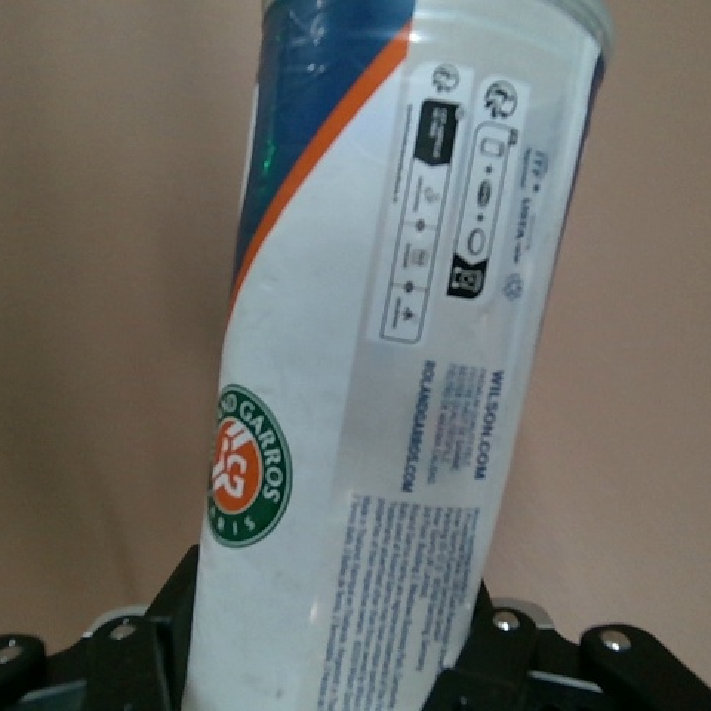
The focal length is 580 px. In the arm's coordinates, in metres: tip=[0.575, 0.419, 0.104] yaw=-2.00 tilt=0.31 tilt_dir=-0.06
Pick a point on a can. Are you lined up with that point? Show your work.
Can: at (418, 132)
Spot straight below the gripper: (330, 566)
Gap right in the picture ≈ 0.030 m
Gap up in the picture ≈ 0.082 m
Picture right, in the arm's axes = (cos(yaw), sin(yaw)) = (cos(-2.00), sin(-2.00)) = (-0.416, -0.909)
Picture up, in the arm's axes = (-sin(yaw), cos(yaw)) = (0.909, -0.416)
Move = gap right * picture right + gap up * picture up = 0.030 * (-0.416, -0.909) + 0.082 * (0.909, -0.416) = (0.062, -0.061) m
New position = tip + move = (0.575, 0.419) + (0.062, -0.061) = (0.637, 0.358) m
Distance to move = sqrt(0.062^2 + (-0.061)^2) = 0.087 m
Lined up (within 0.02 m)? 0.087 >= 0.02, so no
